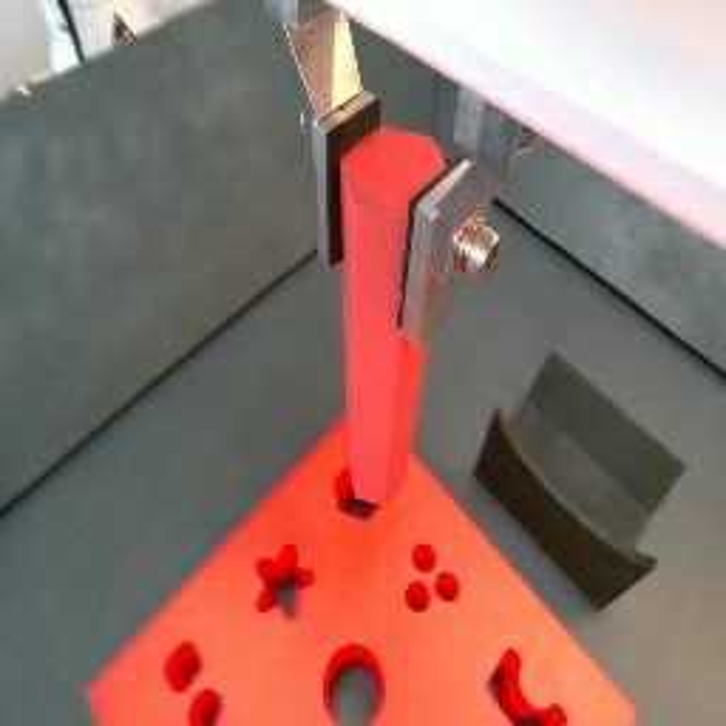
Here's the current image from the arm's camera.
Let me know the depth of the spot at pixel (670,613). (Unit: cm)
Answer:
32.3 cm
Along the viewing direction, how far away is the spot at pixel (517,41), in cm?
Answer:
7.3 cm
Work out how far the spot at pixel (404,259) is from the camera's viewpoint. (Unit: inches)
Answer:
5.0 in
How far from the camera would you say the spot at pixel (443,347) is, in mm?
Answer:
436 mm
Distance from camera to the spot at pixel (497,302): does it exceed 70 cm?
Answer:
No
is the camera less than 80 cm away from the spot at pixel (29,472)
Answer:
Yes
